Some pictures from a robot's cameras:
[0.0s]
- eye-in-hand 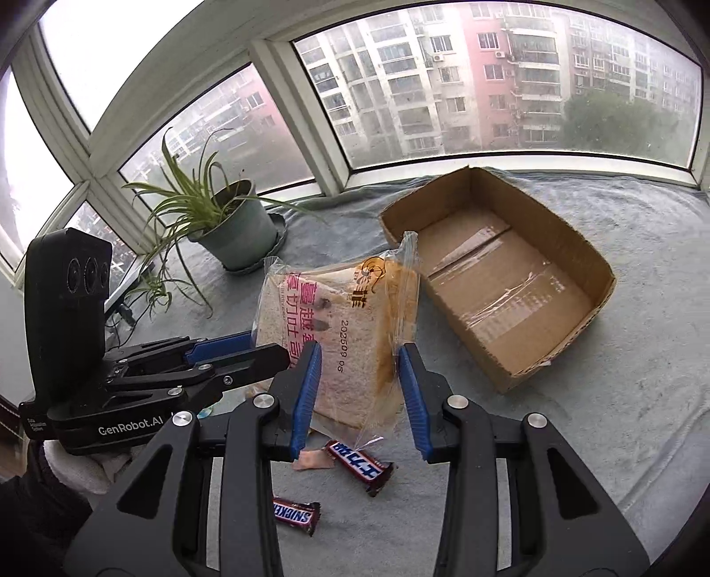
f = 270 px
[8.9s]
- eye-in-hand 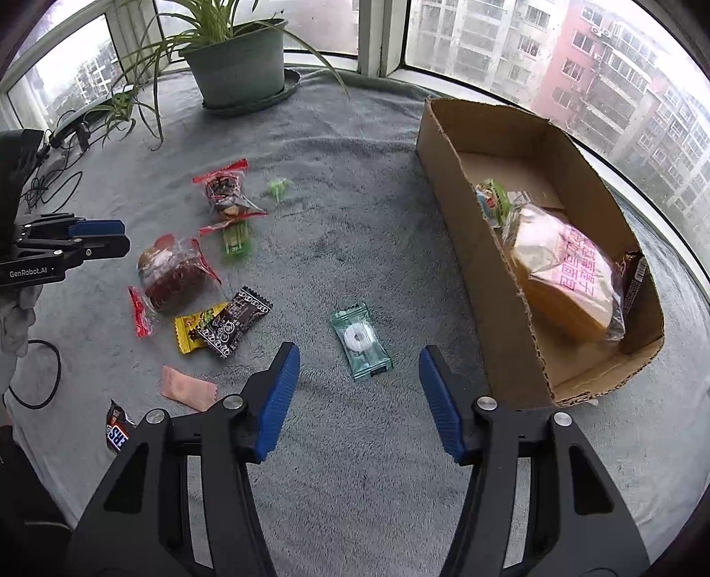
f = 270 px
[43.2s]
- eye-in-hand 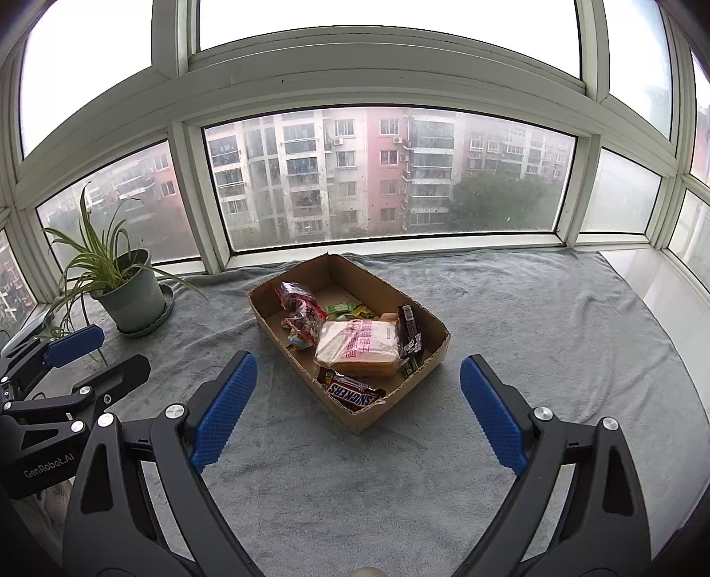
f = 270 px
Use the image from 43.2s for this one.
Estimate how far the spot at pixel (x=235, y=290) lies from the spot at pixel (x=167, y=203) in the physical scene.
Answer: 0.25 m
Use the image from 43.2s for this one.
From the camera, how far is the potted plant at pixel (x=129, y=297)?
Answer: 0.35 m
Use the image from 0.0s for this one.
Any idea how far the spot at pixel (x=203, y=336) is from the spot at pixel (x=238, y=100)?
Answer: 0.43 m
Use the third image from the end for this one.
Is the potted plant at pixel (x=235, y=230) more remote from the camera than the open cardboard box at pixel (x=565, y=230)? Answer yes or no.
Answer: Yes
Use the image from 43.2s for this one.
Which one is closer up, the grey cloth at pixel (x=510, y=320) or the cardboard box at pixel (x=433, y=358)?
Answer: The cardboard box
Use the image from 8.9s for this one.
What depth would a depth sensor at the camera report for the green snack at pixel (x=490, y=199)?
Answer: 0.19 m
